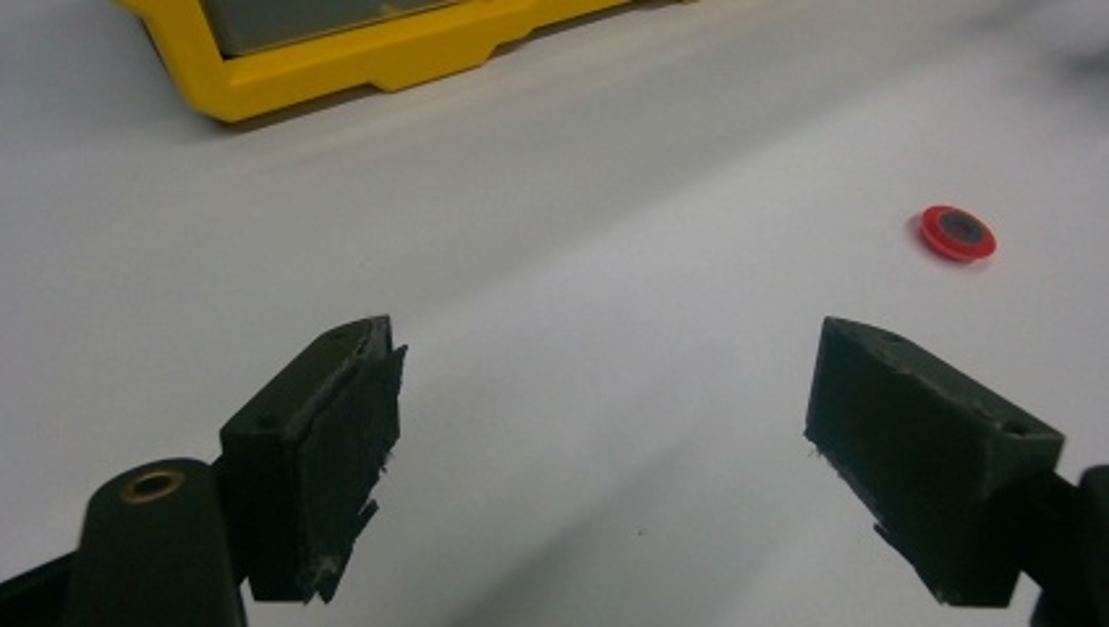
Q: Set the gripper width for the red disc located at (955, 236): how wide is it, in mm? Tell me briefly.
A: The red disc located at (955, 236) measures 27 mm across.
